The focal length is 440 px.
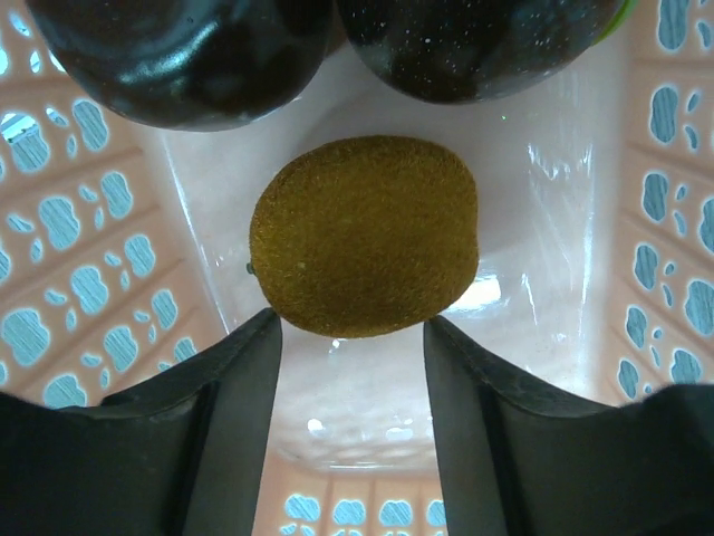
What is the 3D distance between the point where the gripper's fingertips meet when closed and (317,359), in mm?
52

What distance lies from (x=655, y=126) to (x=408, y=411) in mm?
146

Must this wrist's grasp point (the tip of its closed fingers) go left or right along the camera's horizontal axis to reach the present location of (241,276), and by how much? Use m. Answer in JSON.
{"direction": "left", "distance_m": 0.045}

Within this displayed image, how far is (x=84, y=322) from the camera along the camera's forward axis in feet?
0.423

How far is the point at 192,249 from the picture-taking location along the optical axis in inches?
6.78

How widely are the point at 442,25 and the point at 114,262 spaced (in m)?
0.120

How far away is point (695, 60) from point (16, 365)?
0.179 meters

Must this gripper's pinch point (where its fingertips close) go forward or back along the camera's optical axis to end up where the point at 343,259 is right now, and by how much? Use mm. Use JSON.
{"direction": "back", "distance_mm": 28}

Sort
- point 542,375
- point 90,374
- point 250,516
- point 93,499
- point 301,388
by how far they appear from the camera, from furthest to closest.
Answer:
point 301,388, point 542,375, point 90,374, point 250,516, point 93,499

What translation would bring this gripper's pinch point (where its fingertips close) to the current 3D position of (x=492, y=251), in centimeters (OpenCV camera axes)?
(5.2, -2.4, 1.0)

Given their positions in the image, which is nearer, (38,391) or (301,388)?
(38,391)

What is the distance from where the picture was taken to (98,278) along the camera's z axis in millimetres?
135

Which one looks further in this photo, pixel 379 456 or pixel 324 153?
pixel 379 456

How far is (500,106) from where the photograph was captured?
5.34 inches

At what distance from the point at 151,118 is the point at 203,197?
0.065 m

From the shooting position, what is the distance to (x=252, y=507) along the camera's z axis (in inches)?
4.41

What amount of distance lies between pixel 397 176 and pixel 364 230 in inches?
0.69

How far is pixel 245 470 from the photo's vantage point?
4.10 inches

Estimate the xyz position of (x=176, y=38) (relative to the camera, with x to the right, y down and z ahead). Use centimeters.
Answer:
(-3.5, -4.4, 8.3)

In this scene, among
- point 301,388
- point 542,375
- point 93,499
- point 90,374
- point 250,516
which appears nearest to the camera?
point 93,499

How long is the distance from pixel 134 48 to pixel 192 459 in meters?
0.077

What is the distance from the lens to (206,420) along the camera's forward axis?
0.251ft

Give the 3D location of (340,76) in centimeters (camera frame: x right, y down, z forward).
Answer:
(-0.5, -6.1, 13.8)

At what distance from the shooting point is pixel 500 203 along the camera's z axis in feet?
0.494

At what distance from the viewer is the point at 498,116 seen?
0.450 feet

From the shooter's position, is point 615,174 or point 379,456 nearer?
point 615,174

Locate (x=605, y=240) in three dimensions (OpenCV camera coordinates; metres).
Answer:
(0.085, -0.010, 0.149)
